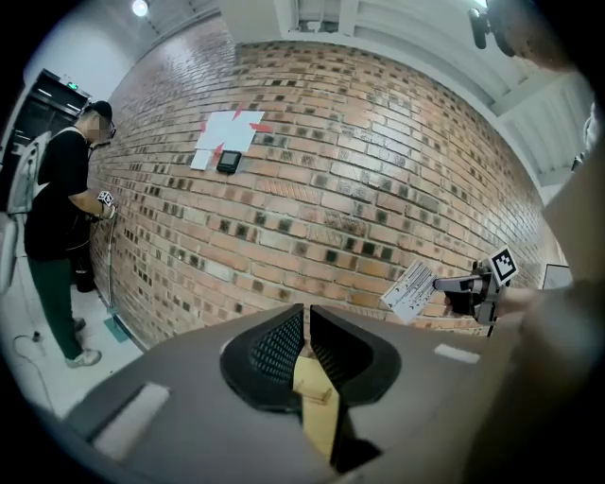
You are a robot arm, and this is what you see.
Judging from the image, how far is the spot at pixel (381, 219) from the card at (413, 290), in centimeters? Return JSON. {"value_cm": 27.5}
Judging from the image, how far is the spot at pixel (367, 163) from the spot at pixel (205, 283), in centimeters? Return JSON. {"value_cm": 79.9}
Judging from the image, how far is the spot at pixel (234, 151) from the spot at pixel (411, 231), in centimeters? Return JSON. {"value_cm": 75.5}
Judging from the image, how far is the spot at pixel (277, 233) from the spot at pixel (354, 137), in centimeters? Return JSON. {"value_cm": 47.7}
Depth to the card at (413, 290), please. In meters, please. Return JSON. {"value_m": 0.274}
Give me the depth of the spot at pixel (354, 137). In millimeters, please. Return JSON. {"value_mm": 471}
